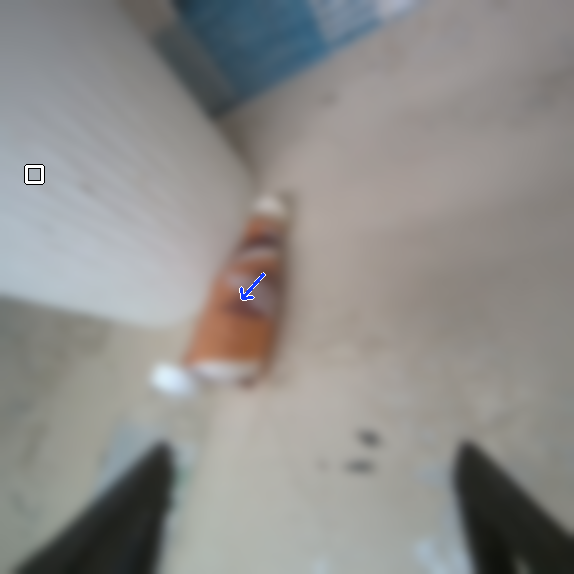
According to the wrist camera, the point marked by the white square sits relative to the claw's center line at 5.7 centimeters up.
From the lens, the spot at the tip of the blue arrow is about 24.8 centimeters away.
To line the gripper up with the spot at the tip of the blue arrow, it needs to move 5.3 centimeters left.
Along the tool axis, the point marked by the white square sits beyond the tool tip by 12.7 centimeters.
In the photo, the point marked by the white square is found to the left of the gripper.
